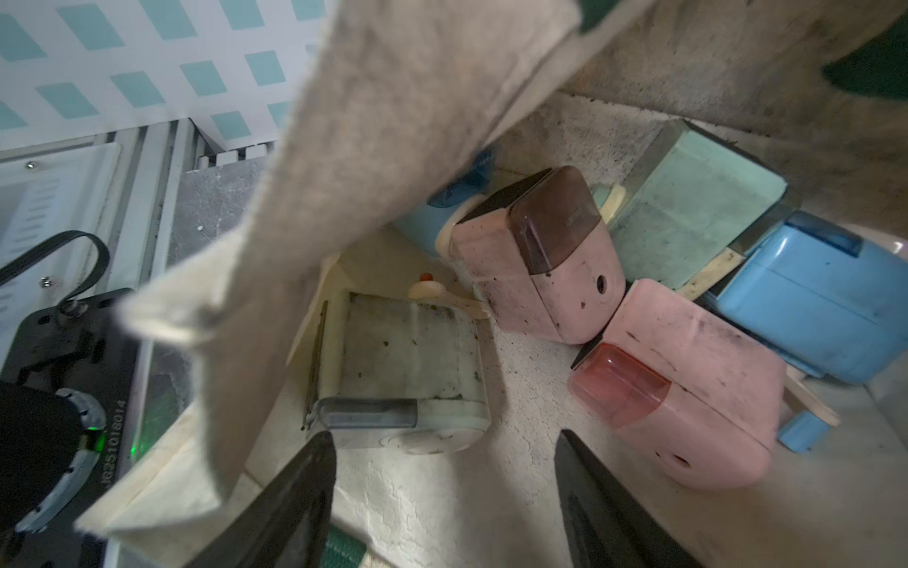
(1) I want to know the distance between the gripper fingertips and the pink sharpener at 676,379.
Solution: 4.4 inches
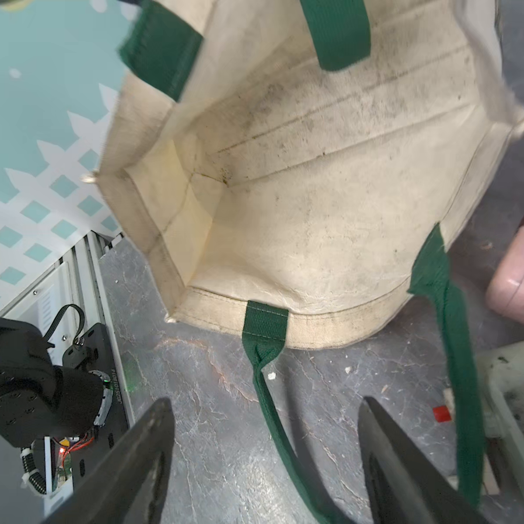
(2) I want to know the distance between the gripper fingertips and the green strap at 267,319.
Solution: 5.7 inches
